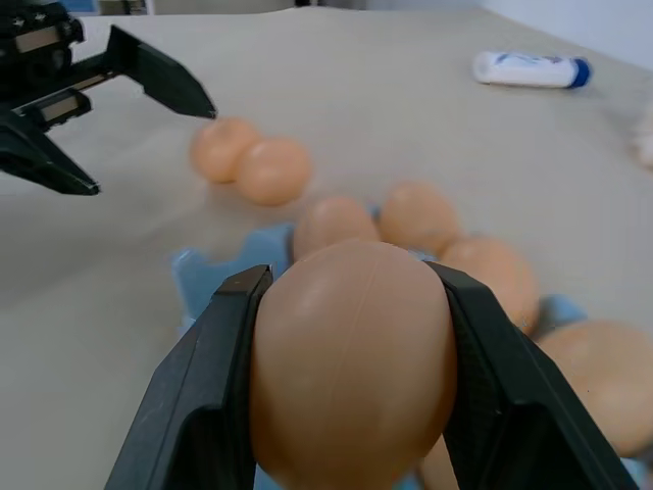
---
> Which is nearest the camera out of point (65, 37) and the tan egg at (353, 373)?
Pretty sure it's the tan egg at (353, 373).
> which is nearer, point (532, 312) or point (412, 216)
Point (532, 312) is closer to the camera.
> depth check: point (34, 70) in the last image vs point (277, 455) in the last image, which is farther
Point (34, 70) in the last image is the more distant one.
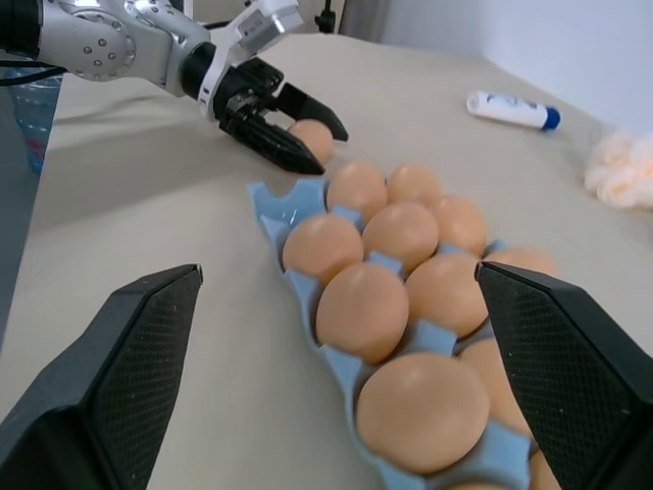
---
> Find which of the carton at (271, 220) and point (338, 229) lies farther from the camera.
the carton at (271, 220)
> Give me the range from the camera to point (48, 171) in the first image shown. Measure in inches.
The depth is 6.4 in.
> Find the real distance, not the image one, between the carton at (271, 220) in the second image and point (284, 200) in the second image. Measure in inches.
roughly 0.9 in
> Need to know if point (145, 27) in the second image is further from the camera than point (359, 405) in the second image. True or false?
True.
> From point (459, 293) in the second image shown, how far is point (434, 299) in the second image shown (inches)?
About 0.5 in apart.
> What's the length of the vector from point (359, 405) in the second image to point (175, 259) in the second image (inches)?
Estimated: 5.9 in.
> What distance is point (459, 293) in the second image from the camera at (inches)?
Depth: 8.2 in.
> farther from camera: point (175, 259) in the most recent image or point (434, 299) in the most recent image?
Point (175, 259) in the most recent image, I'd say.
